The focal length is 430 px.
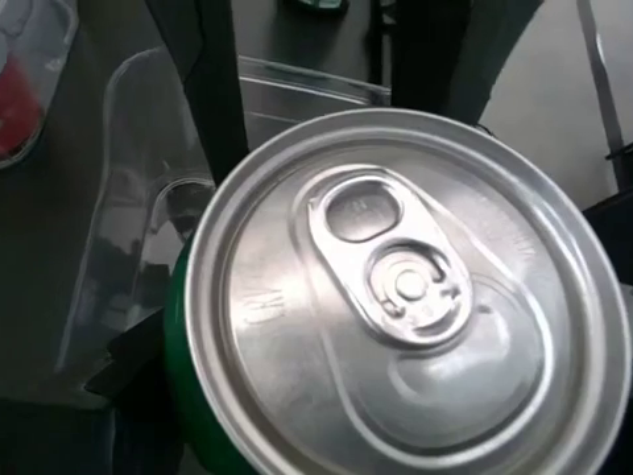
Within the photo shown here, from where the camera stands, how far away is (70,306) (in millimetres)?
241

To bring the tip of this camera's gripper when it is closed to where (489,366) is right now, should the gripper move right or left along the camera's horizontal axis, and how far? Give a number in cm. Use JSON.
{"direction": "right", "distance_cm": 1.9}

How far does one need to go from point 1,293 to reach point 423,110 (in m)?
0.250

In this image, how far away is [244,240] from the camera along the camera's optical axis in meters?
0.064

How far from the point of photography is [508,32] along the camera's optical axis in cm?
9.7

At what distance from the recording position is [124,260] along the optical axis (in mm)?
258

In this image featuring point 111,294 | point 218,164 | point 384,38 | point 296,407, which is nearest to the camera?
point 296,407

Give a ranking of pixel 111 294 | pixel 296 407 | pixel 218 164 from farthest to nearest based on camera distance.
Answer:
pixel 111 294
pixel 218 164
pixel 296 407

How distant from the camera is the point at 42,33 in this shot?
259 millimetres

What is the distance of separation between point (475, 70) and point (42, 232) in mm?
256

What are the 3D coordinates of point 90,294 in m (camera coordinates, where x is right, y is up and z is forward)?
(-0.136, -0.034, 0.246)

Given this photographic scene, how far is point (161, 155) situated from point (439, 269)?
26.2 cm

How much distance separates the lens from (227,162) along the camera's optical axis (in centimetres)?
9.8

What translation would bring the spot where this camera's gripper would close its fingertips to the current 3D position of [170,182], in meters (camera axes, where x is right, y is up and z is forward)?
(-0.102, 0.056, 0.174)

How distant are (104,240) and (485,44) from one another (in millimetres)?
240

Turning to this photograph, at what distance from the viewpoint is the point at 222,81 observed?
0.290 ft

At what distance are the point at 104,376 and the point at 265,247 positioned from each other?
3.1 centimetres

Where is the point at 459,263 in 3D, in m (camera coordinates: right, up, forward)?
(0.020, -0.004, 0.062)

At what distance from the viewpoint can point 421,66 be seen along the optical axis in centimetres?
11.5

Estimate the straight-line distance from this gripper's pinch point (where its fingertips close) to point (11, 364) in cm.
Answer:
21.1

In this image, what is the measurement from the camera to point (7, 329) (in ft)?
0.747

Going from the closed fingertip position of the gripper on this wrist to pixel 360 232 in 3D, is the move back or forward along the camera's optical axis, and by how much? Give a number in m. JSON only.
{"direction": "back", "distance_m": 0.046}

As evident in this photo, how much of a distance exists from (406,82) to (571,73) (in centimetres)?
201.8

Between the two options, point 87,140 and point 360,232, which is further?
point 87,140

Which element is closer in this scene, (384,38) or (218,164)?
(218,164)

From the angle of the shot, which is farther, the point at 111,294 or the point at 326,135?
the point at 111,294

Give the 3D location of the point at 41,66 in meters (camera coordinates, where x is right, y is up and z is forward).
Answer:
(-0.170, 0.106, 0.251)
